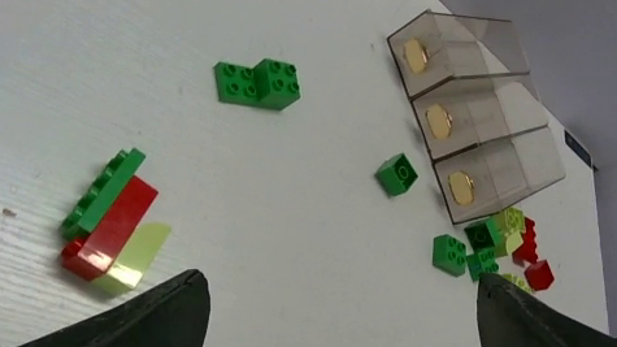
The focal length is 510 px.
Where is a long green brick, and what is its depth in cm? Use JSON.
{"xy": [122, 168], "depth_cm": 31.7}
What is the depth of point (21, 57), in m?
0.32
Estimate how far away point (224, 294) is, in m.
0.38
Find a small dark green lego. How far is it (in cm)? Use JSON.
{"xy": [396, 174], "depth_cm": 52.4}
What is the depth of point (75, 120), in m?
0.33
